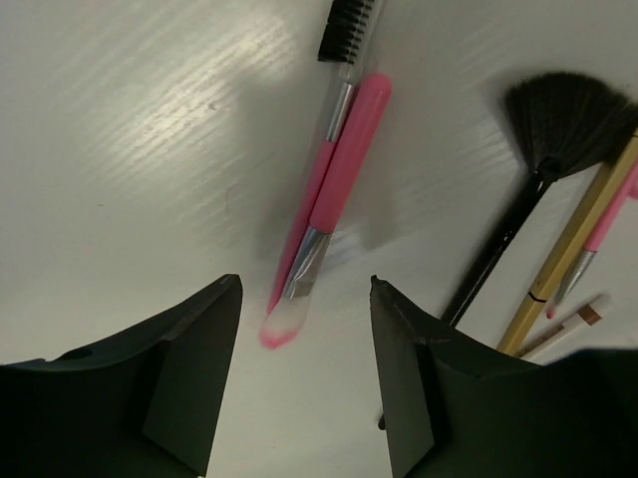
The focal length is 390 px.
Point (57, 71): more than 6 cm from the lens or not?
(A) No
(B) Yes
(B) Yes

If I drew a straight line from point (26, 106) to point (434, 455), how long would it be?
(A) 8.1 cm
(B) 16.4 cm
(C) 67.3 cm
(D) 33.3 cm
(B) 16.4 cm

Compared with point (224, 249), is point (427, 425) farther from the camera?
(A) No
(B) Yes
(A) No

